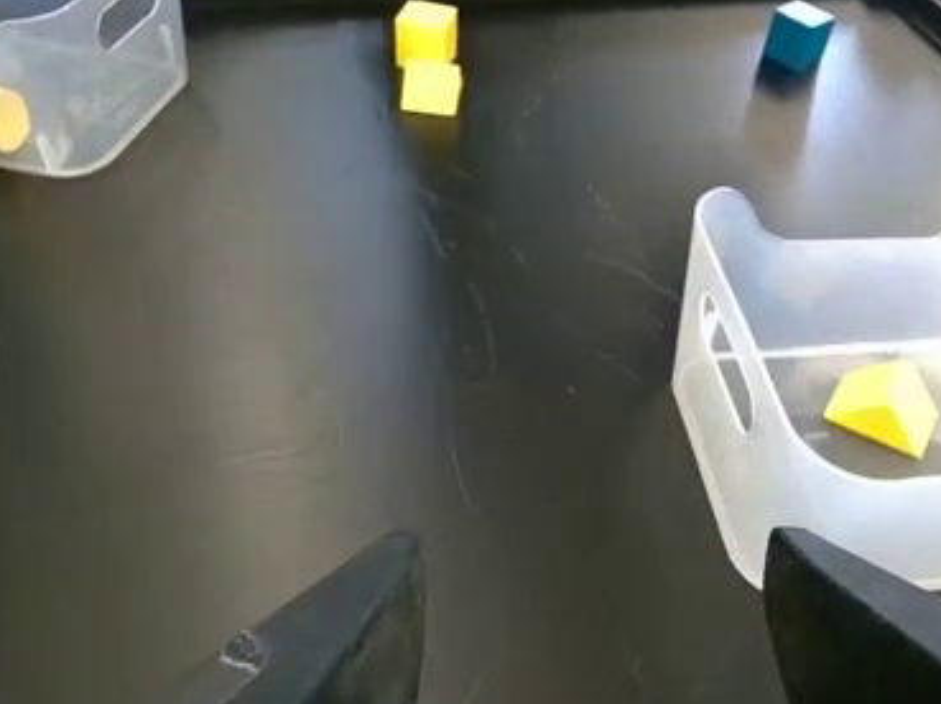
The distance from the yellow cube near <424, 24> to the small yellow block near <883, 409> is 35 cm.
In camera coordinates, the small yellow block near <883, 409> has a depth of 34 cm.
The estimated depth of the yellow cube near <424, 24> from the camera is 49 cm.
A gripper closing on the small yellow block near <883, 409> needs an opening of about 4 cm.
